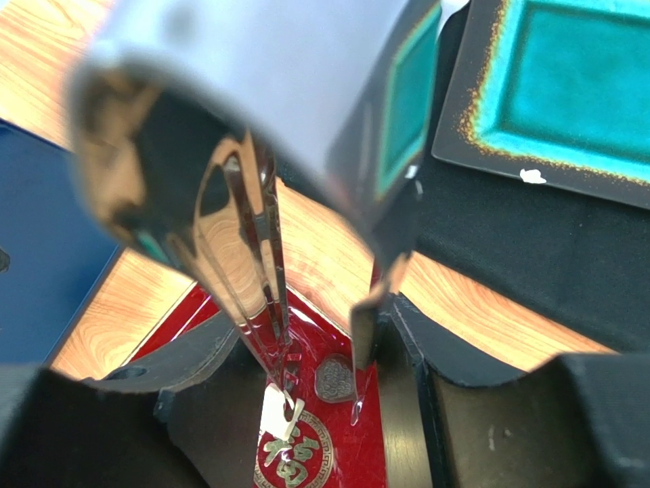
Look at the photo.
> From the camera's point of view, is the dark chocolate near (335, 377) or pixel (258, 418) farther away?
dark chocolate near (335, 377)
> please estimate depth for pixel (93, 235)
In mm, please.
337
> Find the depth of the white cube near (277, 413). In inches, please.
10.7
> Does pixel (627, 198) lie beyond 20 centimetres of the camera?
yes
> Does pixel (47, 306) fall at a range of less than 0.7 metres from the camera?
yes
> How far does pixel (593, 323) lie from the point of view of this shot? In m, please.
0.277
